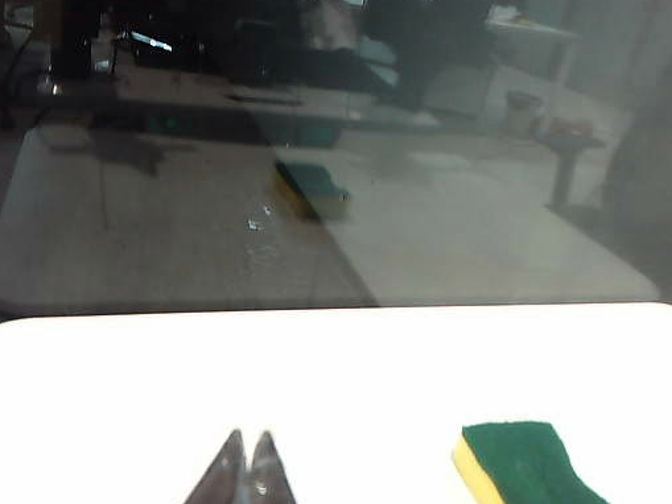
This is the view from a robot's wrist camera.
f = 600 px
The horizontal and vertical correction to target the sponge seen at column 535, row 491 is 141 mm right and 236 mm down.
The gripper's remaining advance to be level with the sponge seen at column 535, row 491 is 168 mm.
